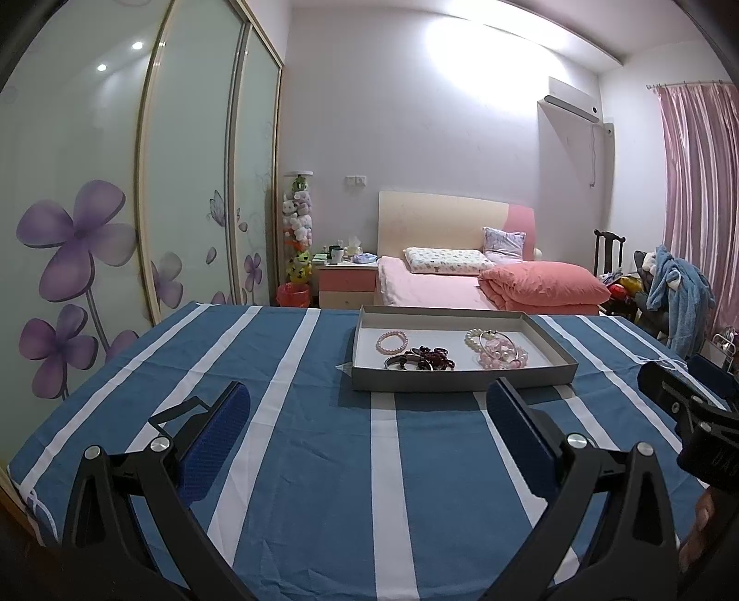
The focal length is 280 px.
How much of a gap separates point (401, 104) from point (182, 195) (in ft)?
6.323

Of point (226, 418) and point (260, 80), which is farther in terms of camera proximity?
point (260, 80)

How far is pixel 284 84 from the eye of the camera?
1898mm

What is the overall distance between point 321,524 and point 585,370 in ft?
1.454

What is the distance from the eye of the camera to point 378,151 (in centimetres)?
214.9

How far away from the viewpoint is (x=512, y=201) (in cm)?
229.2

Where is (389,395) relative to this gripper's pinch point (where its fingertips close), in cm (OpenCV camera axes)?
(2.5, 7.9, 20.0)

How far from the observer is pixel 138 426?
0.219 meters

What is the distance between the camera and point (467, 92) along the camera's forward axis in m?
1.955

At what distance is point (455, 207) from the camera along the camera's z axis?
88.63 inches

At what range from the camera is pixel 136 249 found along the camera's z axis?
2.263ft

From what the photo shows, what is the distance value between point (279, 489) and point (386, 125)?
249.5cm

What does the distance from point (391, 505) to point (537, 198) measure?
2876 mm

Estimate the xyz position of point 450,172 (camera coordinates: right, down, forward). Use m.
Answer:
(0.701, -1.097, 2.214)

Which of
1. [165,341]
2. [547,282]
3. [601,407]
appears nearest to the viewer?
[601,407]

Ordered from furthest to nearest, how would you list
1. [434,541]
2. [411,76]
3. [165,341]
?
[411,76], [165,341], [434,541]

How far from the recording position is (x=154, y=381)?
30.1 centimetres

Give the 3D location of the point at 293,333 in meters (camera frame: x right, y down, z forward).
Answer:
(-0.127, 0.057, 0.473)

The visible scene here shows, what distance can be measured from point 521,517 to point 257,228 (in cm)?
208.2

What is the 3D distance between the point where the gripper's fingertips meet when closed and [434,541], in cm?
15.6

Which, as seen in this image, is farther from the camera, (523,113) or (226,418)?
(523,113)

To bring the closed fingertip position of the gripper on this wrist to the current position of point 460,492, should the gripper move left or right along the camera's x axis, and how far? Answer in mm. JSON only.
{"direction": "right", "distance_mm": 80}

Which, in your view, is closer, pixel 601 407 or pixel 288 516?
pixel 288 516

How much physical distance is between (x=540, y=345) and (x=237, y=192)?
1690 millimetres

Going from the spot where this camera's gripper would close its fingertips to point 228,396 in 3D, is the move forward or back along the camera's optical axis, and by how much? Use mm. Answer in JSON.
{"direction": "back", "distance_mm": 40}

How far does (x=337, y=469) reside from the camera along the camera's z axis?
0.224m

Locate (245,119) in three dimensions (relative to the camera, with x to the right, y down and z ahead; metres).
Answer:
(-0.783, -1.152, 1.430)
